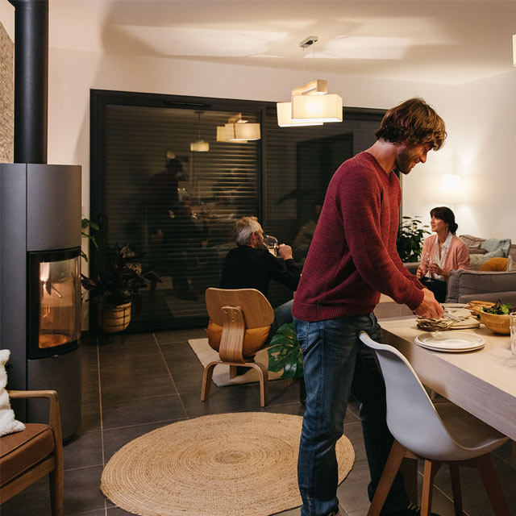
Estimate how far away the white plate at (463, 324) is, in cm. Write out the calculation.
Edge pixels: (448, 326), (480, 322)
True size: about 11.6 cm
Size in the image = sqrt((480 - 448)^2 + (326 - 322)^2) = 32 px
Focal length: about 530 px
Distance from the camera = focal length * true size / size in the image = 530 * 11.6 / 32 = 192.1 cm
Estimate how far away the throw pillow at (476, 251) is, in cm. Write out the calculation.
Edge pixels: (468, 250), (486, 252)
True size: about 18.6 cm
Size in the image = sqrt((486 - 468)^2 + (252 - 250)^2) = 18 px
Distance from the camera = focal length * true size / size in the image = 530 * 18.6 / 18 = 547.7 cm
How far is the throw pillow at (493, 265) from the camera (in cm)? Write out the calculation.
Edge pixels: (480, 267), (507, 267)
True size: about 22.4 cm
Size in the image = 507 - 480 = 27 px
Distance from the camera = focal length * true size / size in the image = 530 * 22.4 / 27 = 439.7 cm
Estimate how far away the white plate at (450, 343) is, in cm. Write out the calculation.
Edge pixels: (414, 342), (485, 342)
True size: about 22.8 cm
Size in the image = 485 - 414 = 71 px
Distance from the camera = focal length * true size / size in the image = 530 * 22.8 / 71 = 170.2 cm
